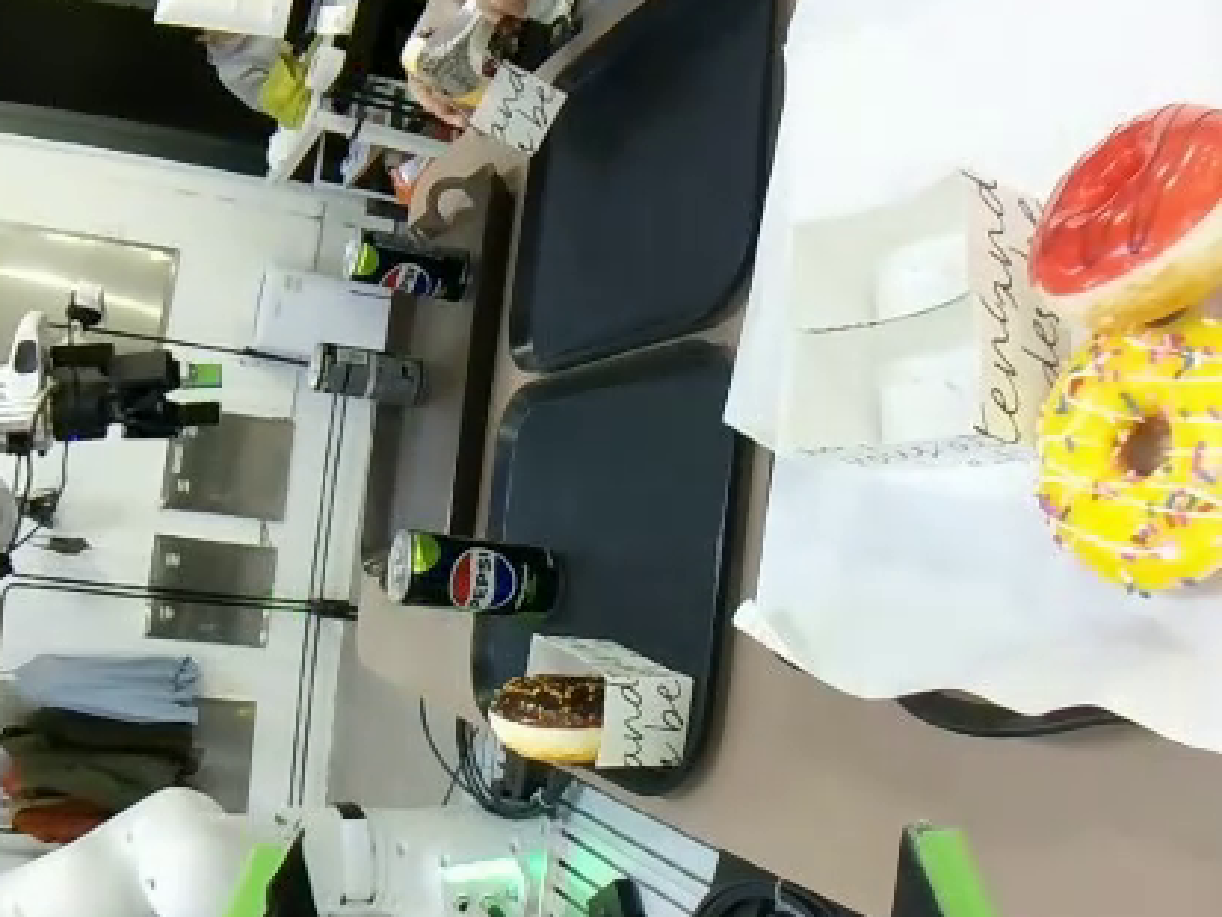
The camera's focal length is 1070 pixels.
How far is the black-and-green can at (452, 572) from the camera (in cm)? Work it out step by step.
Real size ≈ 11.8 cm
Endpoints: (385, 564), (556, 585)
Size in the image = √((556 - 385)² + (585 - 564)²) = 172 px
Distance = focal length × real size / size in the image = 1070 × 11.8 / 172 = 73.4 cm
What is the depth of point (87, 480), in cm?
390.3
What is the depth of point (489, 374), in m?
0.906
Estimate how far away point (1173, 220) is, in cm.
27.0
